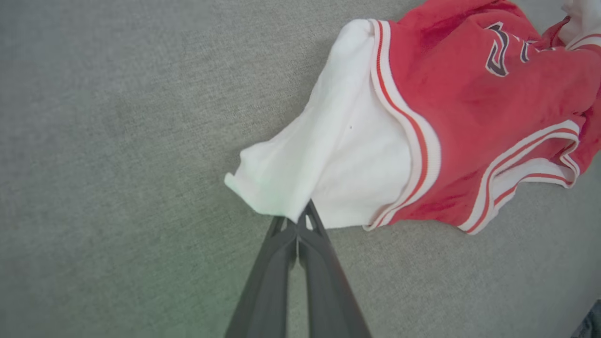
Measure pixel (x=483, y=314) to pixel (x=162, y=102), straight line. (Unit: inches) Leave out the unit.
10.7
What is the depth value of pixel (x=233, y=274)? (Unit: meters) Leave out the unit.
0.127
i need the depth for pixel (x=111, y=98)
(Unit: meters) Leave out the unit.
0.141
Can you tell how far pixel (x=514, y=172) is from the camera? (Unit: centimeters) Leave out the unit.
17.6
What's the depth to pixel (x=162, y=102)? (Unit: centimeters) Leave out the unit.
14.6
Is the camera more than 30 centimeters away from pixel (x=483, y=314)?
No.
